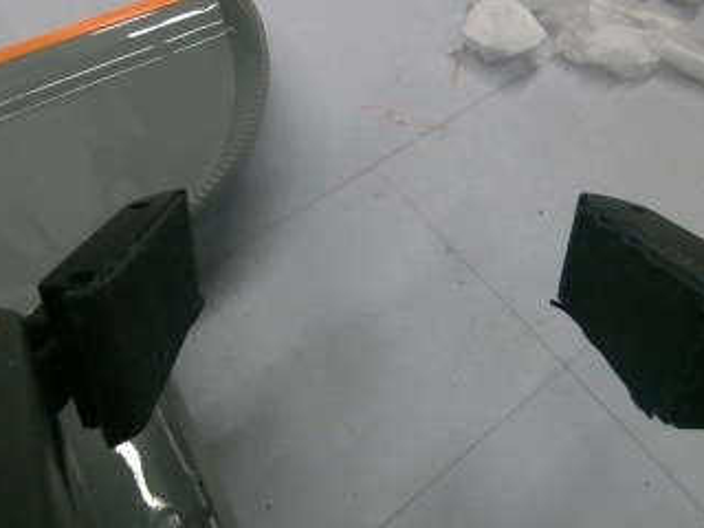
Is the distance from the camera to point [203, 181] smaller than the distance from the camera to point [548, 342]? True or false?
false

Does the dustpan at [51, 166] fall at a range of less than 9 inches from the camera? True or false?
true

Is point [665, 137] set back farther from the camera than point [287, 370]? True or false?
true

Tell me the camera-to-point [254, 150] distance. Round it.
approximately 7 inches

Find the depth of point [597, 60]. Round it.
approximately 8 inches

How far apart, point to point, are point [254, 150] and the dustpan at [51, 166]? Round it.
approximately 3 inches

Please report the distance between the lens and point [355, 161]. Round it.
approximately 7 inches

